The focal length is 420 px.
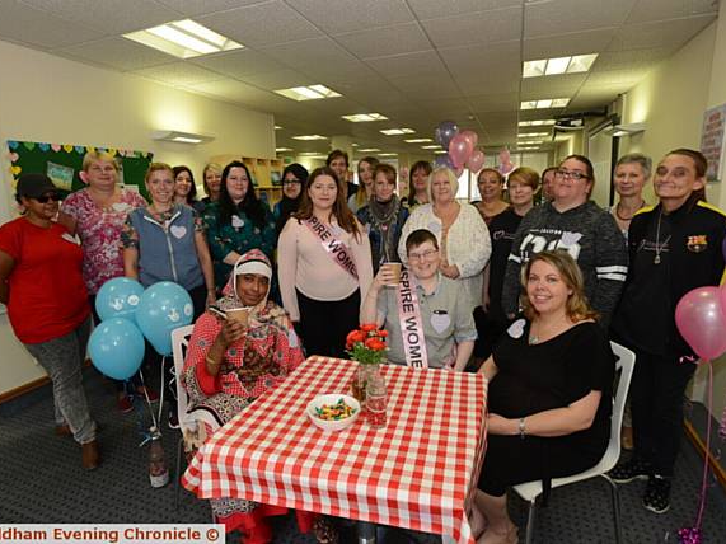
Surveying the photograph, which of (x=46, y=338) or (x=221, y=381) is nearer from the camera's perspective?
(x=221, y=381)

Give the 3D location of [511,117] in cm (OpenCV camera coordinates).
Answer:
(251, -261, 708)

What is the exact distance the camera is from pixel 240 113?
5522 mm

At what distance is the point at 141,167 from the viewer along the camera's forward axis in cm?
401

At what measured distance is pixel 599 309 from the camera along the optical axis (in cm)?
196

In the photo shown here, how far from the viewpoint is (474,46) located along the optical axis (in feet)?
11.1

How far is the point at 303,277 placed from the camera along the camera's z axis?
241 centimetres

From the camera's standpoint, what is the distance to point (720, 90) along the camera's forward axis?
2.54 meters

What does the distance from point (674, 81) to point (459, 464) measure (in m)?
4.38

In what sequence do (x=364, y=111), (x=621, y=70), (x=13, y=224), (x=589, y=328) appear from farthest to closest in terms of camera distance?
(x=364, y=111) → (x=621, y=70) → (x=13, y=224) → (x=589, y=328)

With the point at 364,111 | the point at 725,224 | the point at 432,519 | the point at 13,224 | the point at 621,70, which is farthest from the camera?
the point at 364,111

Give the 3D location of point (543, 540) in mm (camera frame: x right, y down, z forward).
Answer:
(749, 1114, 1736)

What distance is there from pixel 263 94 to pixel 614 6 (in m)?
3.52

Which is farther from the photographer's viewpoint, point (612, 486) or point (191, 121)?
point (191, 121)

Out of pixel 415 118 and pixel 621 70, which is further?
pixel 415 118

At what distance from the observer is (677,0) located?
269cm

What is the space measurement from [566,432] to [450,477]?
0.63 meters

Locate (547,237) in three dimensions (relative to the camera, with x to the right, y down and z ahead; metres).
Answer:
(0.90, -0.17, 2.04)

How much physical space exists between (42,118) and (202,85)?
1.63 metres

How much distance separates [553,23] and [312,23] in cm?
171

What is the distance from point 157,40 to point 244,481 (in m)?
3.35

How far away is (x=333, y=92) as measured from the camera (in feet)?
16.3

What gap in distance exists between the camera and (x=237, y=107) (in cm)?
544
